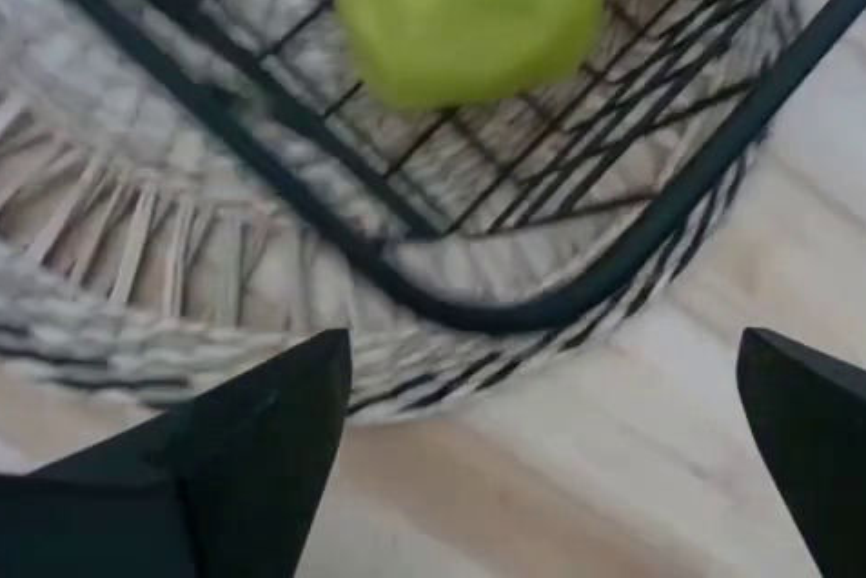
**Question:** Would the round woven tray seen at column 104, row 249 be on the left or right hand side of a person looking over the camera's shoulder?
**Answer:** left

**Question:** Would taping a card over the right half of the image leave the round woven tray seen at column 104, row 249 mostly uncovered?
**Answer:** yes

